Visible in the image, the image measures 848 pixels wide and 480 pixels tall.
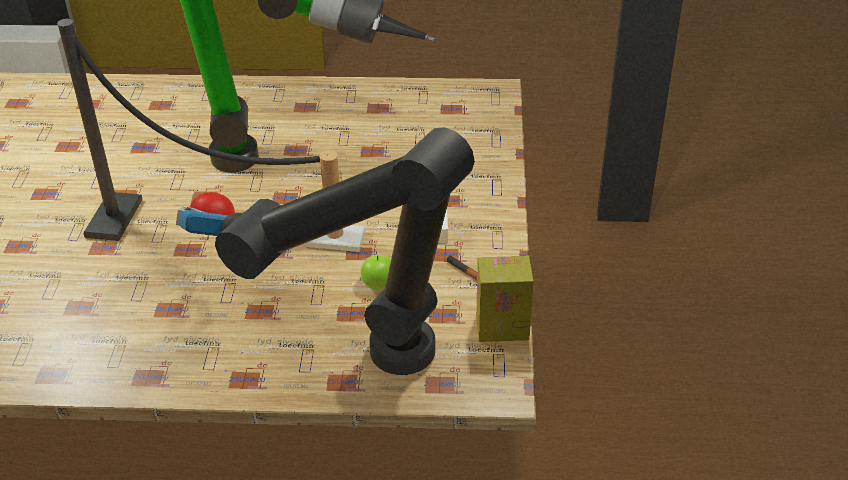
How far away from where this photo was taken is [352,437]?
9.056 ft

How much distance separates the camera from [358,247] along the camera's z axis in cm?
192.6

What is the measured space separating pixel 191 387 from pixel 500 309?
49.2 cm

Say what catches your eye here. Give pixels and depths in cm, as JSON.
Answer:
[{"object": "box", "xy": [504, 298], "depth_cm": 170.4}]

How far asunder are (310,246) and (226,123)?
30.1cm

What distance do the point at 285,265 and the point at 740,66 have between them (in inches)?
104.59

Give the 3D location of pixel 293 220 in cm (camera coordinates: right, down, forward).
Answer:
(-17.7, -2.6, 149.6)

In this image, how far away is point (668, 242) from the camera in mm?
3313

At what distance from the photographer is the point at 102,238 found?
196.5cm

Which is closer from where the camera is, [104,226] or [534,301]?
[104,226]

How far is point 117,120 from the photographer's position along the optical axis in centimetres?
225.6

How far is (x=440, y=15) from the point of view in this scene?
14.357 ft

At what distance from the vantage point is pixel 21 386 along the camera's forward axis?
1705 millimetres

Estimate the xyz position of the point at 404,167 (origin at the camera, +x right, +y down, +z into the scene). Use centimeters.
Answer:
(-2.5, -9.5, 144.1)

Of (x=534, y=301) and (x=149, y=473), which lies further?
(x=534, y=301)

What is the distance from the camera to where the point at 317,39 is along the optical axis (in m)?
3.988

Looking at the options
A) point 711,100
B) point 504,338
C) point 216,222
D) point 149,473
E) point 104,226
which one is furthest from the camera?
point 711,100

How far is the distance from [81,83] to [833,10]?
342.3 centimetres
